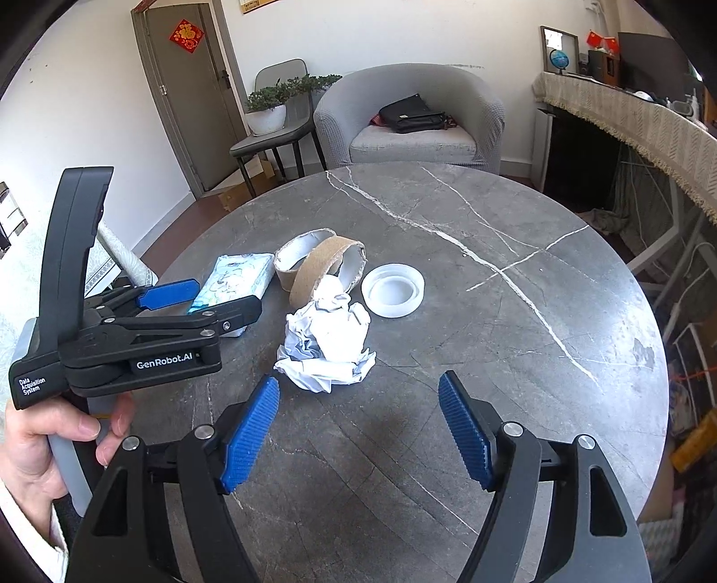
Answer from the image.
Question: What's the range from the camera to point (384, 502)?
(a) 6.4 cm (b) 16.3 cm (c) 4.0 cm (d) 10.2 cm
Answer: d

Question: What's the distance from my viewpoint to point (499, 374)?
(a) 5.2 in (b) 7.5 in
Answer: a

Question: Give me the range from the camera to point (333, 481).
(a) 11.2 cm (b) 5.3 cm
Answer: a

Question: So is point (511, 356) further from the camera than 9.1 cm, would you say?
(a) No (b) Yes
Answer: b

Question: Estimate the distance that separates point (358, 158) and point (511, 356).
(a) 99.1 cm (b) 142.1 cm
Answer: a

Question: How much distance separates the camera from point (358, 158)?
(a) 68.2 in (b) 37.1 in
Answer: b

